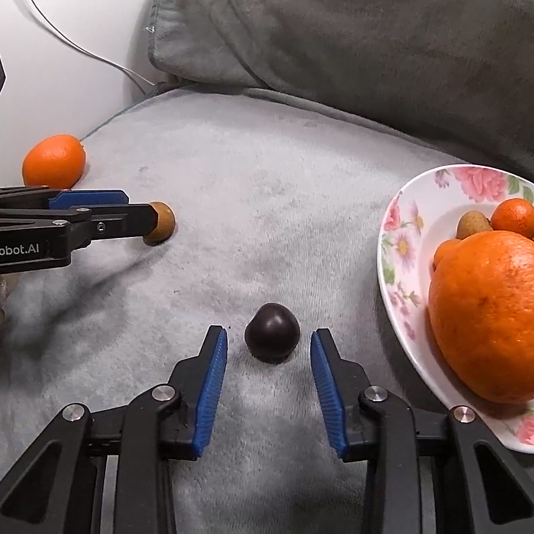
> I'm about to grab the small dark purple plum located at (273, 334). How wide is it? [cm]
2.3 centimeters
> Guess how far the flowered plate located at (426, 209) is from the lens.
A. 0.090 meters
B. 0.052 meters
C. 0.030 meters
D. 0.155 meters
D
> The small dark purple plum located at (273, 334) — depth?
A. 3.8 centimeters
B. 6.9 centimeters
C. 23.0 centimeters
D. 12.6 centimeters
D
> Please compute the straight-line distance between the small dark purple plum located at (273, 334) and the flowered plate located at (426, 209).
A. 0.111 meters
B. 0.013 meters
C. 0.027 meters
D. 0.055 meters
A
